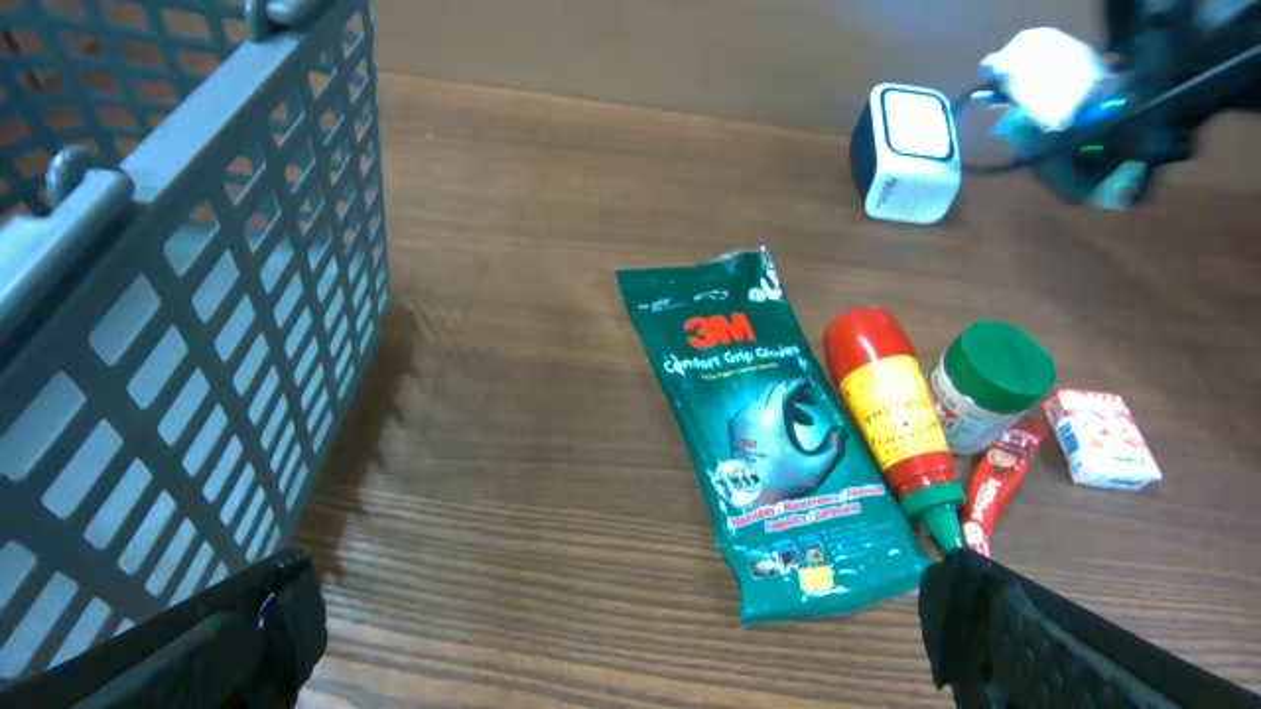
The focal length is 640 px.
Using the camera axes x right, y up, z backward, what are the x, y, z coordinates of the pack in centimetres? 11.2, -10.8, -39.9
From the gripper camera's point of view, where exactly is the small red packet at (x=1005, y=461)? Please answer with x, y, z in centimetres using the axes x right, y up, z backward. 27.1, -7.7, -46.2
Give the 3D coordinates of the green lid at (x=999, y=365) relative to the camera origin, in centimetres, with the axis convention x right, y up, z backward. 24.5, -0.6, -42.6
